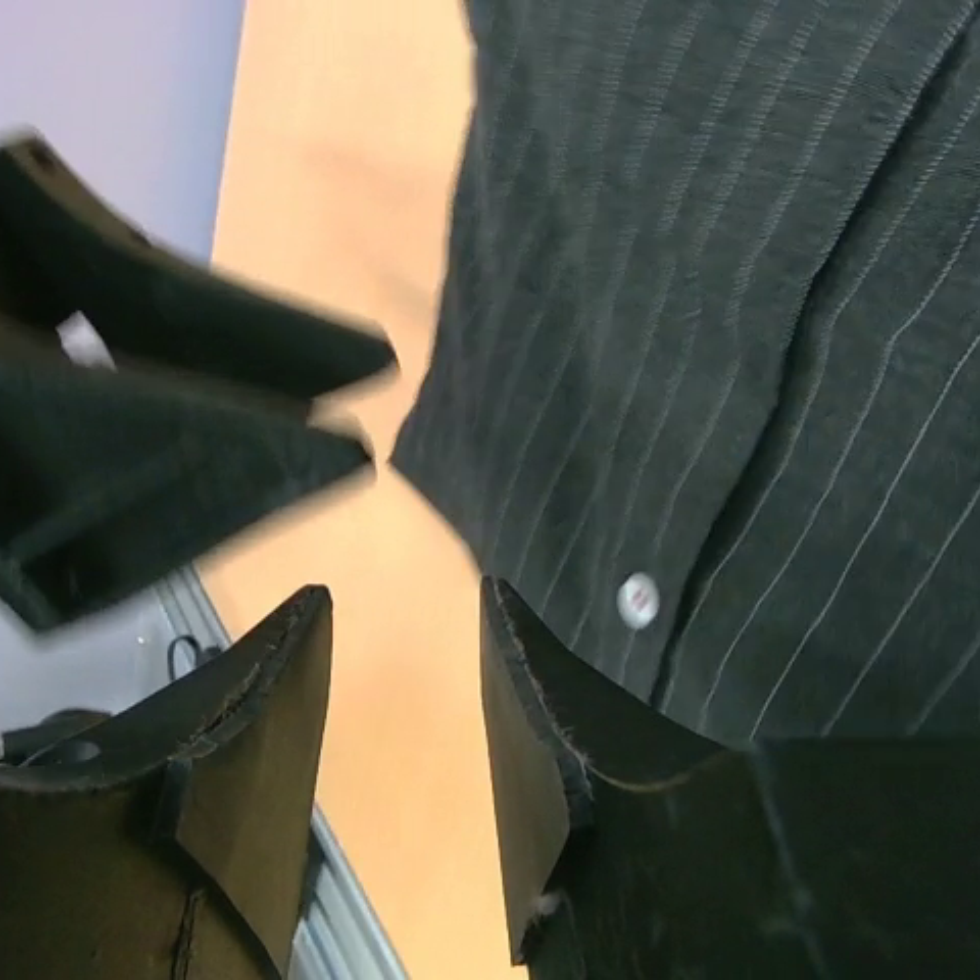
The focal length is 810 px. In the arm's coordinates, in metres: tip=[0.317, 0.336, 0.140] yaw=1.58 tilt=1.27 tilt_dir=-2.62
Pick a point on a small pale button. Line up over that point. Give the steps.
Small pale button: at (638, 599)
Spot straight below the gripper: (764, 591)
Offset right in the image ≈ -0.043 m
Offset up in the image ≈ -0.002 m
Image right, in the arm's axes = (cos(yaw), sin(yaw)) = (cos(1.58), sin(1.58)) = (-0.009, 1.000)
Image up, in the arm's axes = (-sin(yaw), cos(yaw)) = (-1.000, -0.009)
Move = offset right × image right + offset up × image up = -0.043 × (-0.009, 1.000) + (-0.002) × (-1.000, -0.009) = (0.002, -0.043) m
Goal = tip + move = (0.317, 0.336) + (0.002, -0.043) = (0.319, 0.293) m
Distance to move = √(0.002² + (-0.043)²) = 0.043 m
Lined up already (within 0.02 m)? 0.043 ≥ 0.02, so no
